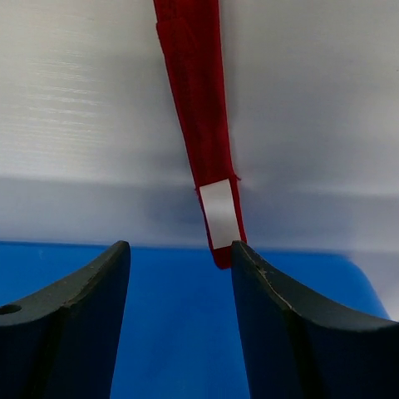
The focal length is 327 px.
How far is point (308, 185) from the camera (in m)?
0.150
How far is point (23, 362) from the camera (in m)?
0.054
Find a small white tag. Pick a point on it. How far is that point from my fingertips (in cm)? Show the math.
Where the fingertips would meet: pixel (178, 246), depth ≈ 14.9 cm
Small white tag: pixel (219, 214), depth ≈ 15.3 cm
Forward = object depth - fingertip depth = 15.3 - 14.9 = 0.4 cm
Right of the fingertips ≈ 1.9 cm
Down from the fingertips ≈ -1.4 cm
Total distance = √(forward² + right² + down²) = √(0.4² + 1.9² + (-1.4)²) = 2.4 cm
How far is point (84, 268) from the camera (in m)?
0.106
